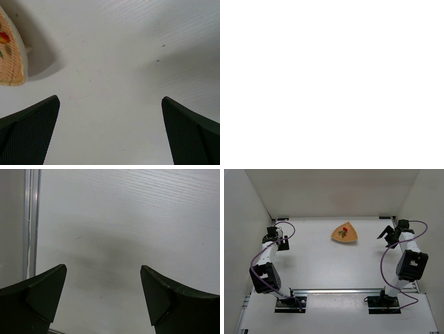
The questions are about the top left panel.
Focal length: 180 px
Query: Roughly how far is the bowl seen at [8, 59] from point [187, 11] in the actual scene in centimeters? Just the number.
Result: 36.1
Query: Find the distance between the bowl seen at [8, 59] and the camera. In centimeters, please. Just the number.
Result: 38.2
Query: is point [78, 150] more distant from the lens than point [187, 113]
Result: Yep
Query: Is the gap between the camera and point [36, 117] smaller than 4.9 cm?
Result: Nope
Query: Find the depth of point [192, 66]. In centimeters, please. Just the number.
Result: 21.3
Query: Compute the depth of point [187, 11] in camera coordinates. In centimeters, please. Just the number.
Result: 18.7
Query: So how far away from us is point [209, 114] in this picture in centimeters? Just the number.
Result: 23.1
